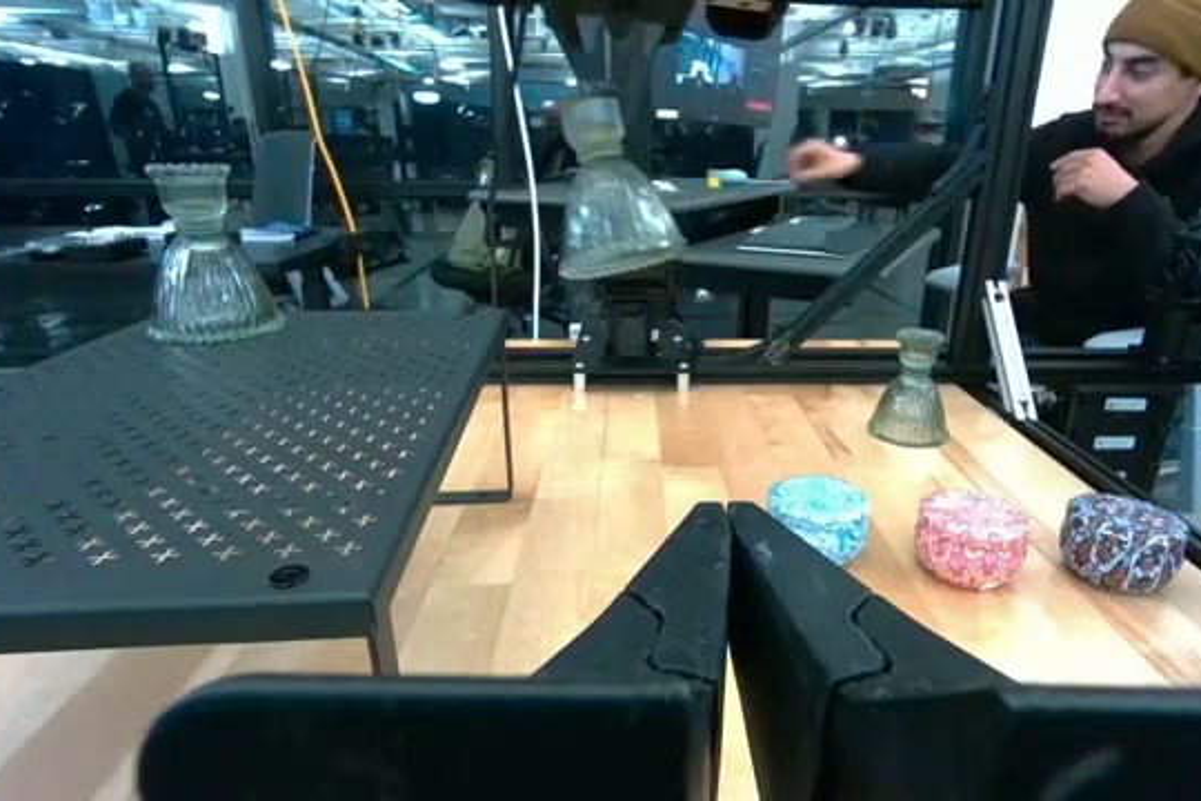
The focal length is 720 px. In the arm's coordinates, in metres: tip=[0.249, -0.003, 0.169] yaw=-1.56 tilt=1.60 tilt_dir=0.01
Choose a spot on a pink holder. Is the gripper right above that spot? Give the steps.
Pink holder: pixel (970, 532)
Spot straight below the gripper: (703, 791)
Error right in the image ≈ 0.175 m
Error up in the image ≈ 0.271 m
Image right, in the arm's axes = (cos(yaw), sin(yaw)) = (cos(-1.56), sin(-1.56)) = (0.011, -1.000)
Image up, in the arm's axes = (-sin(yaw), cos(yaw)) = (1.000, 0.011)
Move = error right × image right + error up × image up = 0.175 × (0.011, -1.000) + 0.271 × (1.000, 0.011) = (0.273, -0.172) m
New position = tip + move = (0.249, -0.003) + (0.273, -0.172) = (0.522, -0.175) m
Length of the move = √(0.273² + (-0.172)²) = 0.323 m
Lined up (within 0.02 m)? 0.323 ≥ 0.02, so no
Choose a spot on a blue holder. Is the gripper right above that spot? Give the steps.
Blue holder: pixel (817, 503)
Spot straight below the gripper: (703, 791)
Error right in the image ≈ 0.092 m
Error up in the image ≈ 0.299 m
Image right, in the arm's axes = (cos(yaw), sin(yaw)) = (cos(-1.56), sin(-1.56)) = (0.011, -1.000)
Image up, in the arm's axes = (-sin(yaw), cos(yaw)) = (1.000, 0.011)
Move = error right × image right + error up × image up = 0.092 × (0.011, -1.000) + 0.299 × (1.000, 0.011) = (0.300, -0.089) m
New position = tip + move = (0.249, -0.003) + (0.300, -0.089) = (0.549, -0.092) m
Length of the move = √(0.300² + (-0.089)²) = 0.313 m
Lined up (within 0.02 m)? 0.313 ≥ 0.02, so no
